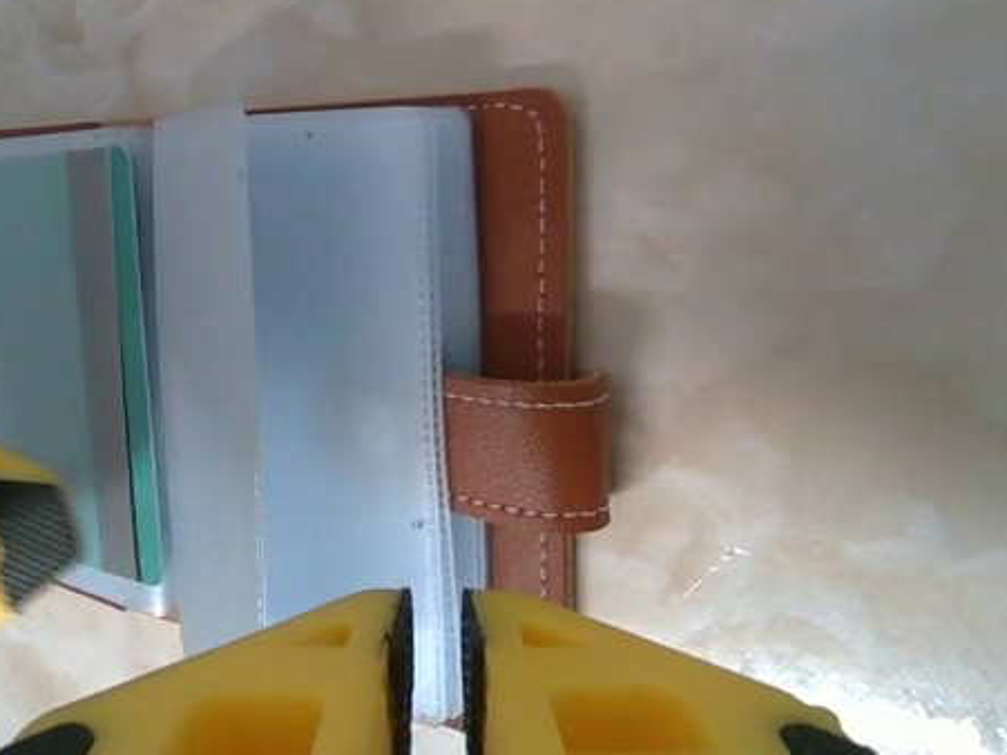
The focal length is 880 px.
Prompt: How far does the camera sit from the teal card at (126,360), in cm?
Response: 16.3 cm

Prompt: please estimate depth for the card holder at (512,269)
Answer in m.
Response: 0.128 m

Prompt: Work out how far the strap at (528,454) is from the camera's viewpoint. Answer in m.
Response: 0.120 m

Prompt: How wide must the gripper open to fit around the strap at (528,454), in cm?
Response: 2.3 cm

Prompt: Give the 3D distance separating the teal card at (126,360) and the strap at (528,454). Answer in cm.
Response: 8.3 cm

